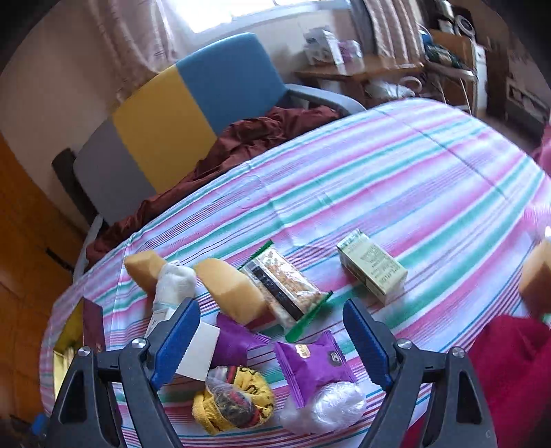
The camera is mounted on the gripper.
Q1. Along the viewing direction, how far away is the purple packet at (310, 362), in centimetres?
A1. 13.7

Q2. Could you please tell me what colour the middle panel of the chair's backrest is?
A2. Yellow.

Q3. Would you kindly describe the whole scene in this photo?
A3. An assortment of small wrapped and packaged items, along with some tan objects, is spread over a table with a striped cloth. Blue and black gripper fingers reach in from the bottom of the view. Behind the table are a chair with a dark reddish-brown cloth on it, a bright window with curtains and a wooden surface holding various items.

